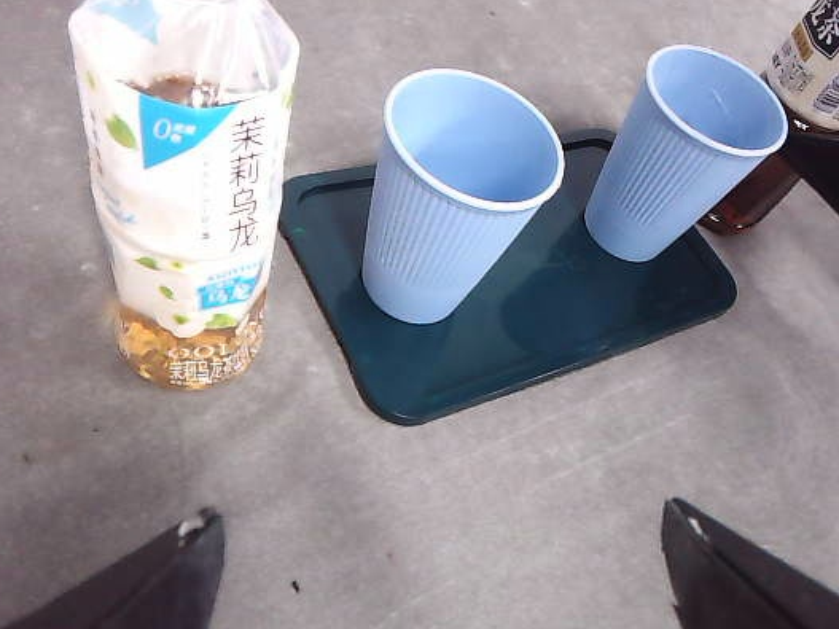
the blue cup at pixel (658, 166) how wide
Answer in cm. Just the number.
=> 7.2
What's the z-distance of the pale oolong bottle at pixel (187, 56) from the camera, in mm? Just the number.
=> 199
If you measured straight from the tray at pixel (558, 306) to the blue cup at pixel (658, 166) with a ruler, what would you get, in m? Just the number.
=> 0.094
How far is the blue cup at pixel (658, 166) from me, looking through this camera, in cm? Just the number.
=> 39.2
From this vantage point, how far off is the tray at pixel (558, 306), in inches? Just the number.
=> 16.6
